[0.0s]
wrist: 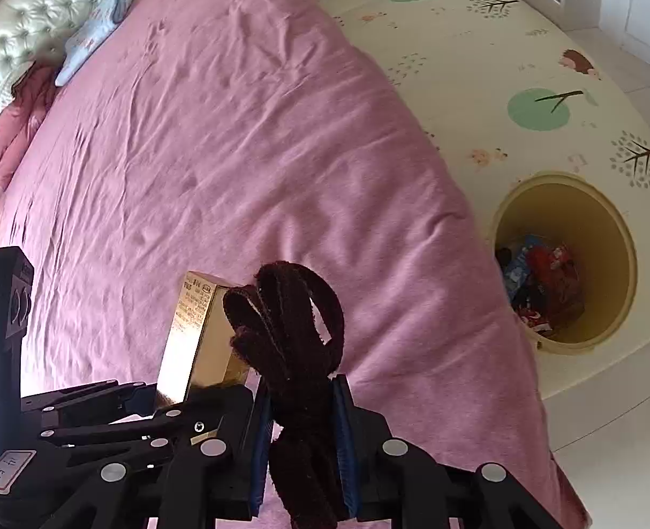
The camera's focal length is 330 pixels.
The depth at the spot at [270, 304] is 11.3cm.
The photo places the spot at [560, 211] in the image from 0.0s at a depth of 51.4cm.
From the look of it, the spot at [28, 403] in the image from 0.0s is 11.7cm from the camera.
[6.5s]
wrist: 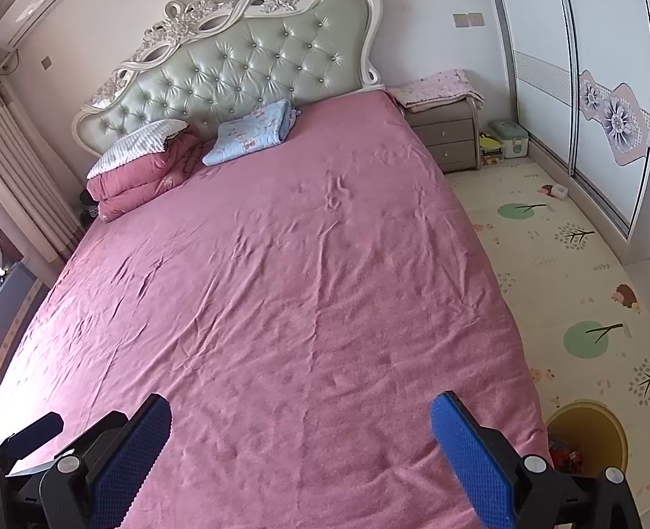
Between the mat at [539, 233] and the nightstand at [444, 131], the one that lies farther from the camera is the nightstand.
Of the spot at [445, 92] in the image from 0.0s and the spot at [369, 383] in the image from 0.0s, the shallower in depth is the spot at [369, 383] in the image from 0.0s.
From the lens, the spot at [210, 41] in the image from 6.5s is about 149.1cm away.
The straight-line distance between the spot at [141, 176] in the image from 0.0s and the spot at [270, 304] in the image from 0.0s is 42.2cm.
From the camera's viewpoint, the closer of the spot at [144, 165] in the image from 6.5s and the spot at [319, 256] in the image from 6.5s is the spot at [319, 256] in the image from 6.5s.
